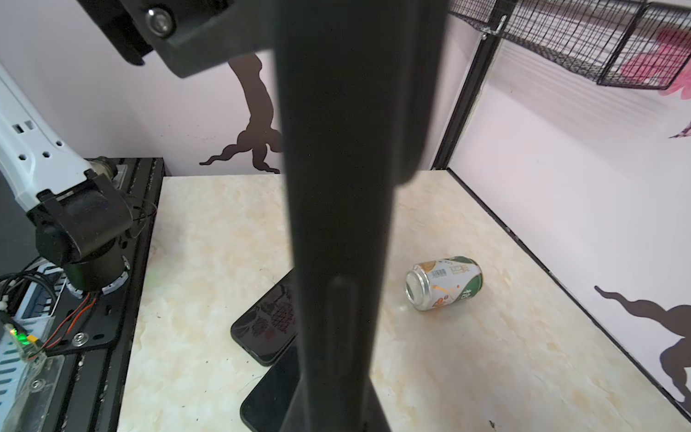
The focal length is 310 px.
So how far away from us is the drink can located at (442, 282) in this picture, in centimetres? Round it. Looks like 46 cm.
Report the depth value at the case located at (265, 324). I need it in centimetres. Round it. Estimated at 42 cm.
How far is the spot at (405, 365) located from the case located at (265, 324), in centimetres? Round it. It comes to 20 cm.
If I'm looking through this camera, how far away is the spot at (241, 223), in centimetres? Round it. That's 56 cm.
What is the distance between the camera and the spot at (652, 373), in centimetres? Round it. I'd estimate 51 cm.
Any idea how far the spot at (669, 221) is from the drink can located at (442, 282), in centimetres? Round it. 37 cm
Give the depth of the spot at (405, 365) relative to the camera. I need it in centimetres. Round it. Maybe 42 cm.
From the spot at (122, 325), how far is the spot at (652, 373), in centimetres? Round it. roughly 78 cm
